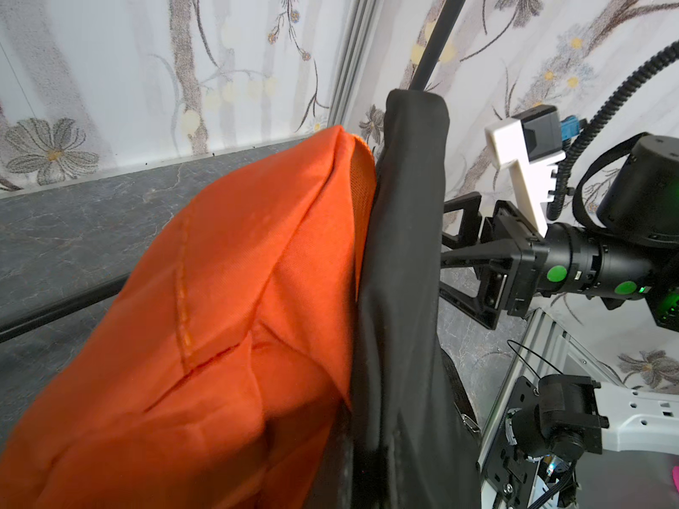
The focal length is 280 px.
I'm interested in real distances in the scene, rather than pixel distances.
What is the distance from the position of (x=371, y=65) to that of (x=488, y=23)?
0.275m

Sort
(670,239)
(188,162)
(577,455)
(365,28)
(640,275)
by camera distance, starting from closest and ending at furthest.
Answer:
(670,239), (640,275), (577,455), (188,162), (365,28)

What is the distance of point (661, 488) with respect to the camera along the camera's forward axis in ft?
1.500

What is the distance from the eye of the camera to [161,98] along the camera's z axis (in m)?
0.523

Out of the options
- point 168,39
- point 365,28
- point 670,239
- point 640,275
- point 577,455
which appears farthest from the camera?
point 365,28

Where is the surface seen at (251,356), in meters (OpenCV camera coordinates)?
(-0.027, 0.030, 0.092)

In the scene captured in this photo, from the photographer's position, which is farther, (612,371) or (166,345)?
(612,371)

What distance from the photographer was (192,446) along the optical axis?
8.3cm

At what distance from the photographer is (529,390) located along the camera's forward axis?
0.491 metres

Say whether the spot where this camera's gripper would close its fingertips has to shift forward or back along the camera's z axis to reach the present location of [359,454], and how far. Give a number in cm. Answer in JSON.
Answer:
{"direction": "back", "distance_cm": 2.2}

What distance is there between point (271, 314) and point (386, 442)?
46mm

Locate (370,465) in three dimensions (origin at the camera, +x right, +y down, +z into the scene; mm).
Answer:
(8, 49, 71)

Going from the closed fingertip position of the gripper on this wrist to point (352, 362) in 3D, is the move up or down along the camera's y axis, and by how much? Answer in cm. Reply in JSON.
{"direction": "up", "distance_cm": 2.0}

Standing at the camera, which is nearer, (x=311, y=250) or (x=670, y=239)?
(x=311, y=250)

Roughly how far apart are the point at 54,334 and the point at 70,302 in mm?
37

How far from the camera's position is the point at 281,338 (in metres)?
0.090

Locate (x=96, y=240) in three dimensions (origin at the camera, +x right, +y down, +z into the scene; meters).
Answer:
(-0.335, -0.018, 0.437)

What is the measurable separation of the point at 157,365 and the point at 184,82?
1.928 ft

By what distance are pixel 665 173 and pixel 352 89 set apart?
71.0 centimetres

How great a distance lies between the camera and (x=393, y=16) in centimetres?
60.9

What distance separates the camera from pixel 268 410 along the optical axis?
0.092m

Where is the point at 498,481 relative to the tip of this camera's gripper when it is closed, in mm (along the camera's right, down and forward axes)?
(219, 256, 293)

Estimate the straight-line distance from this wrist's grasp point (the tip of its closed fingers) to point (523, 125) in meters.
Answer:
0.198

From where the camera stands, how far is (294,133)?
77.3 centimetres

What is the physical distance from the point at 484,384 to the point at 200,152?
702 mm

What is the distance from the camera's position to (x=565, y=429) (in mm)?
333

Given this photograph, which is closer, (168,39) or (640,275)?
(640,275)
